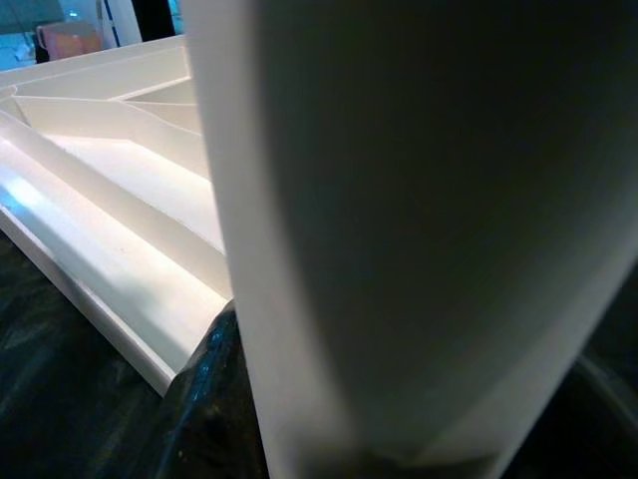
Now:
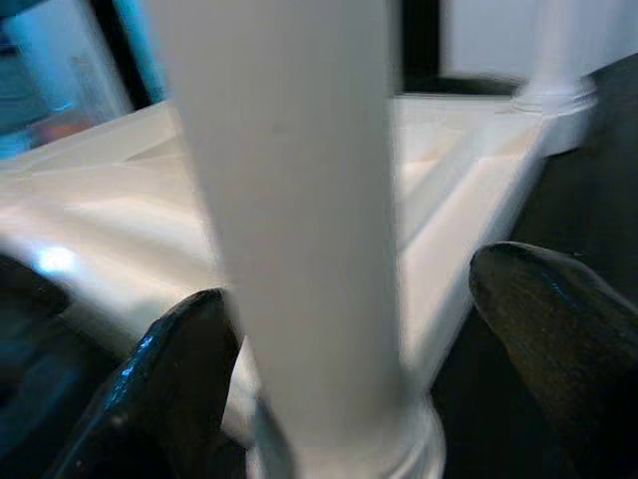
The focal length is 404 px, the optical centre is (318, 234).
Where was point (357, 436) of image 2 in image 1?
out of view
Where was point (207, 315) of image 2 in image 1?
on the gripper
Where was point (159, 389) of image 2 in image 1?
on the gripper
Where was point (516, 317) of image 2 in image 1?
on the gripper
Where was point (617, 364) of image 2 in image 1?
on the gripper
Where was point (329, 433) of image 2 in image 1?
out of view
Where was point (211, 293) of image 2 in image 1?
on the gripper
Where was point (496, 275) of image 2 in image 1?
on the gripper
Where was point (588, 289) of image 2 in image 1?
on the gripper
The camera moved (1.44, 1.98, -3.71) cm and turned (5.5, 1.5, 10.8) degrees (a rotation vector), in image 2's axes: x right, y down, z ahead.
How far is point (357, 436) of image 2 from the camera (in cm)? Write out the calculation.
Same point in image 1: out of view, so can't triangulate
Estimated depth ≈ 8.2 cm
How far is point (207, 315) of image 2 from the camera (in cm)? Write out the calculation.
Same point in image 1: it moves with the camera, so can't triangulate
Estimated depth ≈ 7.8 cm
